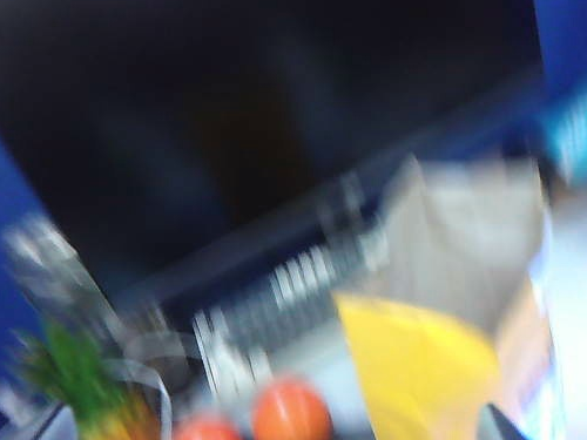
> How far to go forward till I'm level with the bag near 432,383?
15.3cm
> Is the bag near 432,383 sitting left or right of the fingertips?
Right
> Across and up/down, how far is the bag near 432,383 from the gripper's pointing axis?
Right: 7.0cm, down: 16.3cm
